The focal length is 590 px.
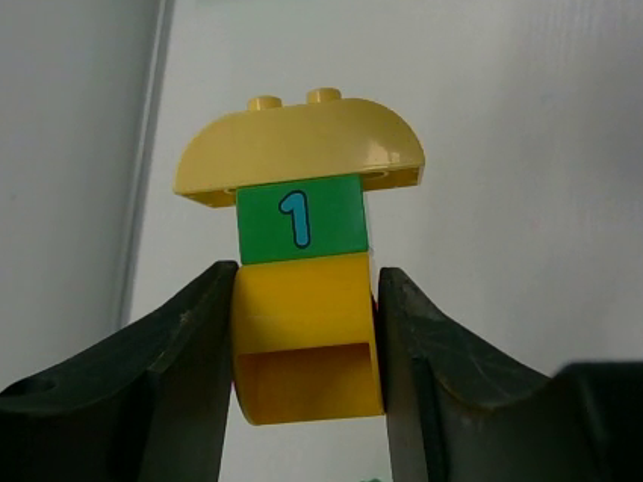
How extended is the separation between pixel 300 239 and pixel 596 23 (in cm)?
25.5

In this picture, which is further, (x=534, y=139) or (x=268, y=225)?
(x=534, y=139)

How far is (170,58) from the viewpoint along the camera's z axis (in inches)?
21.64

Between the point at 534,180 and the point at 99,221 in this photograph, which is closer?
the point at 534,180

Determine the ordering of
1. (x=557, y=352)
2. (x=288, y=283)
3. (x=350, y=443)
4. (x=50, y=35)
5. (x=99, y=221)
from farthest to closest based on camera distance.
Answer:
(x=99, y=221), (x=50, y=35), (x=350, y=443), (x=557, y=352), (x=288, y=283)

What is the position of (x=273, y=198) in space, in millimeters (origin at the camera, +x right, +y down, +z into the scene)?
(-12, -10, 144)

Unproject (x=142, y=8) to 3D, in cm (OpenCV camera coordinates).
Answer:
(-18.5, -24.1, 60.2)

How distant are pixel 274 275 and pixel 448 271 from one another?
23.3cm

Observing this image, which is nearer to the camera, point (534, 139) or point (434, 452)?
point (434, 452)

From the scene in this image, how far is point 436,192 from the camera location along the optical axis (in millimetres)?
363

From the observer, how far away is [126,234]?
58.8 cm

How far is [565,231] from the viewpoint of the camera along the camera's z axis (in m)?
0.312

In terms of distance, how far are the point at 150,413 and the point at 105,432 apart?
15 millimetres

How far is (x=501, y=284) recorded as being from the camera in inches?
13.09

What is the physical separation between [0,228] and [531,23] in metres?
0.453

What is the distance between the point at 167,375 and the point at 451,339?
44 mm

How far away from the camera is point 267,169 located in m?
0.142

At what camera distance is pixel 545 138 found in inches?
12.70

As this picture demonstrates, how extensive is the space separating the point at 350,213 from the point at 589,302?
0.211 metres

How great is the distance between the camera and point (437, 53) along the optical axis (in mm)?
370

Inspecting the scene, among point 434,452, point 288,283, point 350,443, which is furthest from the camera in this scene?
point 350,443

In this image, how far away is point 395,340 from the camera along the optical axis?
4.24 inches

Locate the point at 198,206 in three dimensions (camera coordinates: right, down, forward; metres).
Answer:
(-0.103, -0.030, 0.501)
